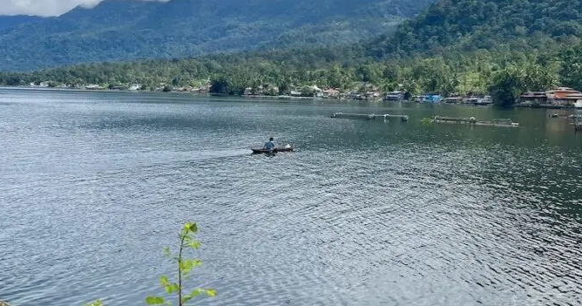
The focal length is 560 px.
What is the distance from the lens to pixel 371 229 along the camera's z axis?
3228 centimetres

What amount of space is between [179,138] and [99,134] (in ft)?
39.0

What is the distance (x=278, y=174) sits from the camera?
4927 centimetres

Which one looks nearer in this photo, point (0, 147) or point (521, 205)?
point (521, 205)

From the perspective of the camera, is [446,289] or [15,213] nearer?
[446,289]

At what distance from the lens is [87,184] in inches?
1719

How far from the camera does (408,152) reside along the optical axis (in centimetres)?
6503

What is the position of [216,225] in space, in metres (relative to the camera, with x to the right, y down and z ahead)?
(-4.30, 4.15, 32.73)

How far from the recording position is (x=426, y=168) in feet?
176

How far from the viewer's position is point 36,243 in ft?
93.4

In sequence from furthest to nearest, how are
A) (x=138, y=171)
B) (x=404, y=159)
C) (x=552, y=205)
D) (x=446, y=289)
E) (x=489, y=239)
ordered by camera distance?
(x=404, y=159) > (x=138, y=171) > (x=552, y=205) > (x=489, y=239) > (x=446, y=289)

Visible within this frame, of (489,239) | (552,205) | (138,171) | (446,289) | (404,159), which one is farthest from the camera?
(404,159)

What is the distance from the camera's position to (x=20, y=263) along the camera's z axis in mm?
25520

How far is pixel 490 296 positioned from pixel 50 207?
26.9 m

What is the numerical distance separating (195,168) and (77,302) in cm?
3028

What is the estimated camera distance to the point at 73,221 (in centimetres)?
3277

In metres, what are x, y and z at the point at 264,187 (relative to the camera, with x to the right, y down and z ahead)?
(-2.07, 2.62, 43.98)

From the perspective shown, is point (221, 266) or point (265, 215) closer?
point (221, 266)

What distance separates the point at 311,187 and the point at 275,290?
2169cm

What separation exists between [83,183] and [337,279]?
88.2 ft

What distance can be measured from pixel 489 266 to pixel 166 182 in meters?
26.7

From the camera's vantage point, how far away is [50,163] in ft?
174

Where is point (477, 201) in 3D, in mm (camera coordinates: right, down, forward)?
(12914, 3370, 39432)
